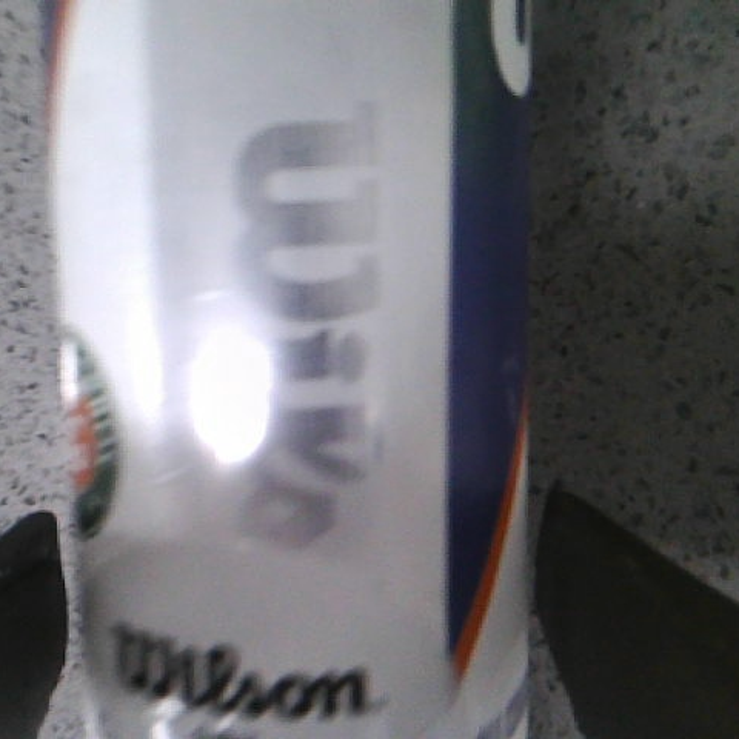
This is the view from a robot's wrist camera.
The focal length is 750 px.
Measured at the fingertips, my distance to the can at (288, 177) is 66 mm.
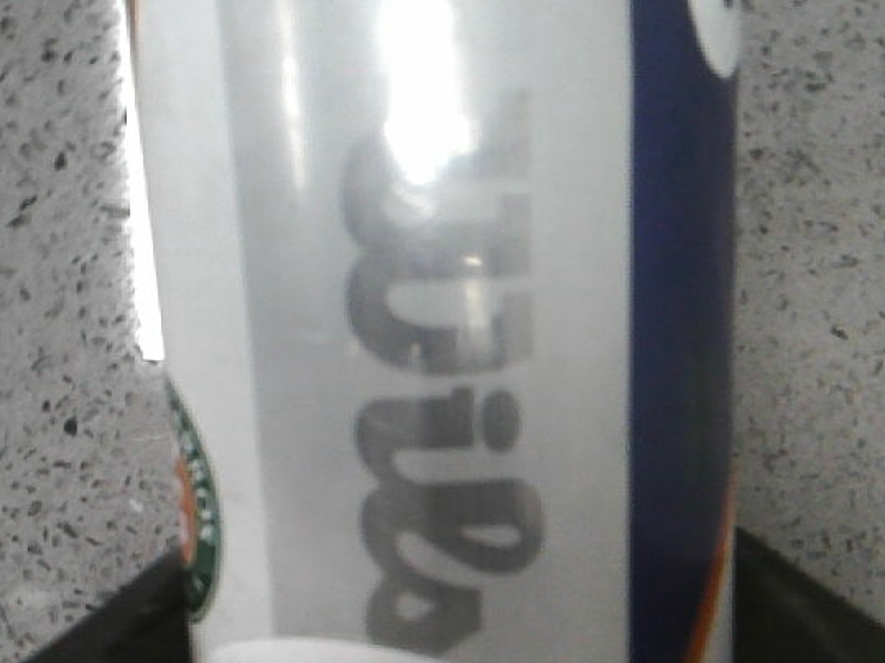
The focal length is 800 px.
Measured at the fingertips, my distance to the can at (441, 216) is 64 mm.
